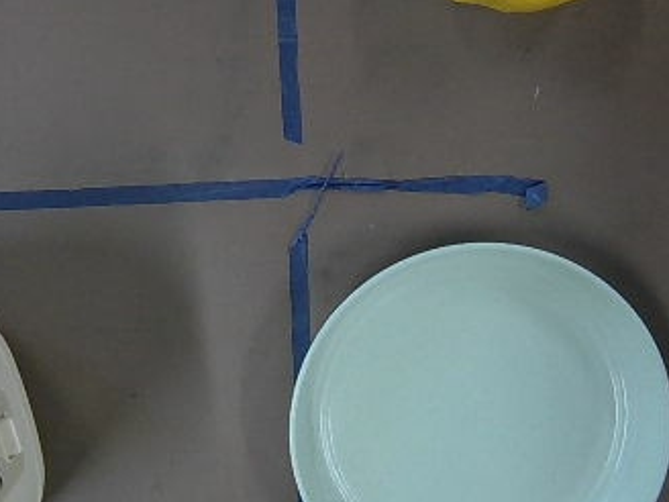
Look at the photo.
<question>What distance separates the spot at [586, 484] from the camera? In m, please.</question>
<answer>Around 0.521 meters.</answer>
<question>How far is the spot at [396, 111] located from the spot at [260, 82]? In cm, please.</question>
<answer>Around 7.3 centimeters.</answer>
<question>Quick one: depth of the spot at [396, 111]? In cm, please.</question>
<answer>Around 49.6 centimeters.</answer>
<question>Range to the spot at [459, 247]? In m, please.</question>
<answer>Around 0.487 meters.</answer>
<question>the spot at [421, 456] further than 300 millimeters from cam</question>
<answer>Yes.</answer>
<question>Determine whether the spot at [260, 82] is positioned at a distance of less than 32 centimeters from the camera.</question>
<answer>No.</answer>
